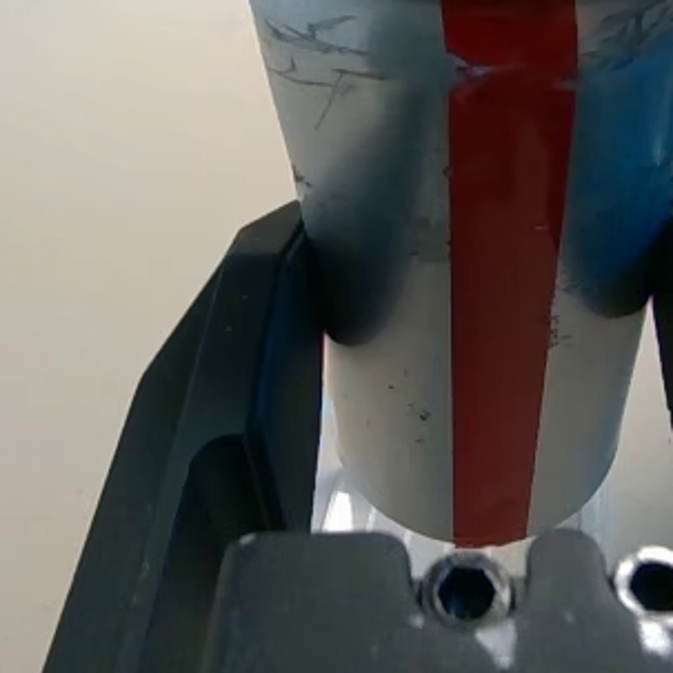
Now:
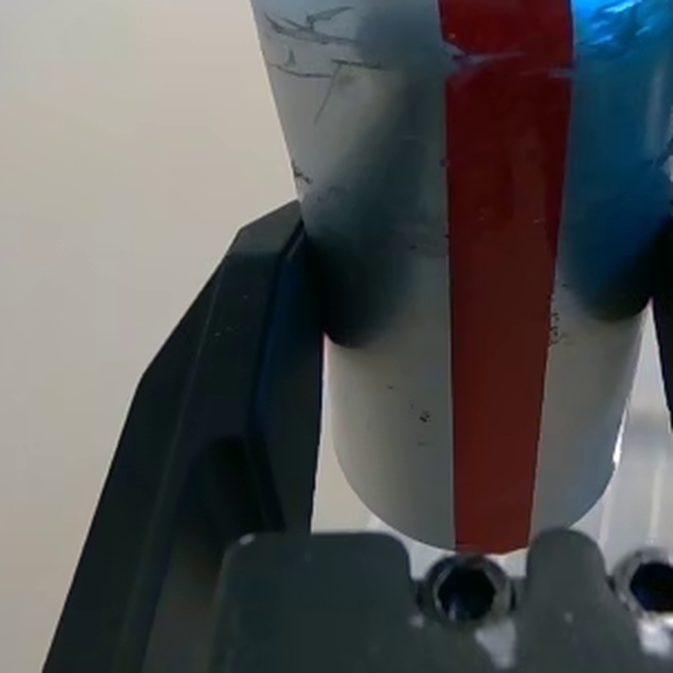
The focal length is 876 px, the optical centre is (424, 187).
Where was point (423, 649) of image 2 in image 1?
on the gripper
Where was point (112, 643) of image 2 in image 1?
on the gripper
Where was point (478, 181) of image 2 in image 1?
moved
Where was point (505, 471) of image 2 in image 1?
on the gripper
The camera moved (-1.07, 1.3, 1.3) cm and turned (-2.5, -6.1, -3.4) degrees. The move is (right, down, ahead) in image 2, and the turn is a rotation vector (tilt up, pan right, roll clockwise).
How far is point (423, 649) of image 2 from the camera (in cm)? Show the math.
Match in image 1: it moves with the camera, so can't triangulate
Depth by eye ≈ 5.5 cm
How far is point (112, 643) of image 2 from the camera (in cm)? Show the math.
Match in image 1: it moves with the camera, so can't triangulate
Depth by eye ≈ 6.4 cm
